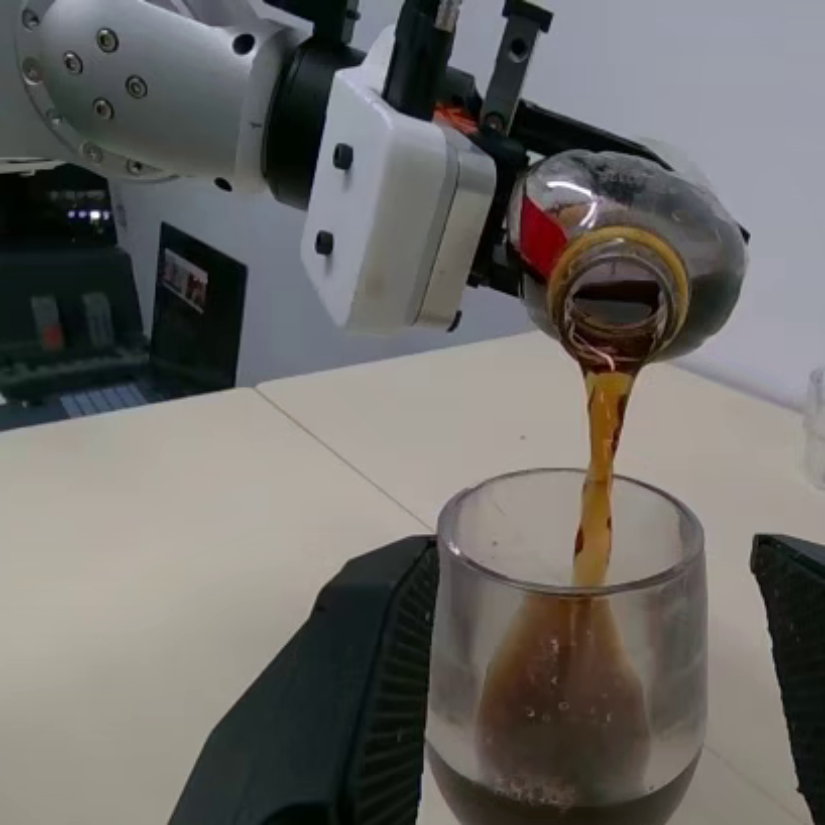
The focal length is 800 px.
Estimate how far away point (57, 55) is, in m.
0.21
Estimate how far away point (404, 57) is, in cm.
17.3
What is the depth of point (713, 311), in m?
0.18
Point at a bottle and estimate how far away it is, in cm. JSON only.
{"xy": [632, 253], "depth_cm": 16.7}
